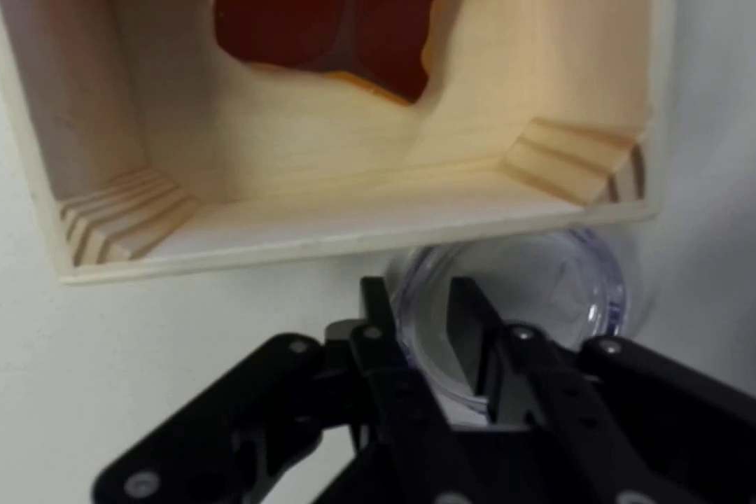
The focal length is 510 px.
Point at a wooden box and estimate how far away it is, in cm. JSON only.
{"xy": [211, 163], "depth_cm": 16.6}
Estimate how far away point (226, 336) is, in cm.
18.7
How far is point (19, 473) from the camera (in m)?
0.205
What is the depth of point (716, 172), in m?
0.169
